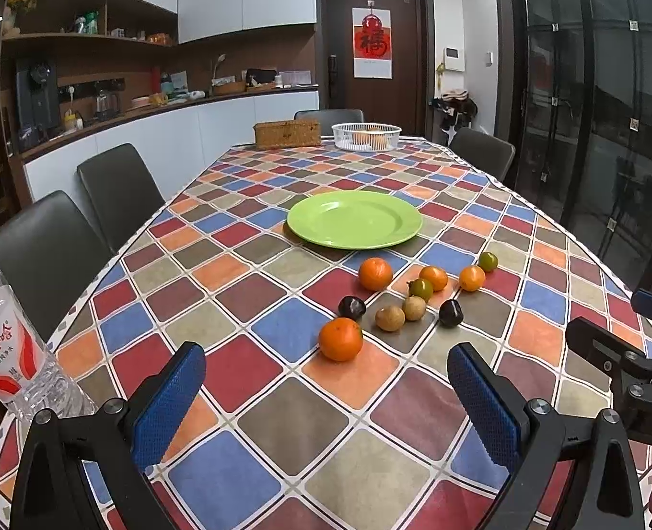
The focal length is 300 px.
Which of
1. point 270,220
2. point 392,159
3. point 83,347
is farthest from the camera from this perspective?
point 392,159

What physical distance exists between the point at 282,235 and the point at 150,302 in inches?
8.96

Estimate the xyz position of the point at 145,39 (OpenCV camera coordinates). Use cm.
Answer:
(-132.9, -165.4, 137.6)

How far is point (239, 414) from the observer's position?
214 mm

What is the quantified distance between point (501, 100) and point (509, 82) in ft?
0.51

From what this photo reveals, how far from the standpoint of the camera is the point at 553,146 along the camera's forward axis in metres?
1.29

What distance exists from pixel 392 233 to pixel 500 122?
1.89 m

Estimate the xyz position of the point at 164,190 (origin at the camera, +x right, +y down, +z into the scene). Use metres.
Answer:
(-0.900, -0.414, 1.432)

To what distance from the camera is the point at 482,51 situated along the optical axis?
5.153 ft

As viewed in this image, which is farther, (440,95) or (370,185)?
(440,95)

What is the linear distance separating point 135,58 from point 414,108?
93.04 inches

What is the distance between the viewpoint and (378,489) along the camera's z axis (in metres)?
0.16

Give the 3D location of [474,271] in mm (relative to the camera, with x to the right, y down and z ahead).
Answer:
(180, 9, 325)

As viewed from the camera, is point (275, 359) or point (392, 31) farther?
point (392, 31)

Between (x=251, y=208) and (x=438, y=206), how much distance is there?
1.233ft

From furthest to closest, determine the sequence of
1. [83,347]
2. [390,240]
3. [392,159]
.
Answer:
[392,159] → [390,240] → [83,347]

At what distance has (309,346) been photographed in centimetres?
27.7

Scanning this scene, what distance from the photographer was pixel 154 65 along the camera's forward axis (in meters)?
1.67

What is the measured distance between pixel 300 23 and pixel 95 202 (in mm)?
1729

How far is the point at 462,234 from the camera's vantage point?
0.46m

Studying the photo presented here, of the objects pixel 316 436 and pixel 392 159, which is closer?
pixel 316 436

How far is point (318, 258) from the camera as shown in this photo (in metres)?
0.41

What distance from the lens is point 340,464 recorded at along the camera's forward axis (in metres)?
0.18
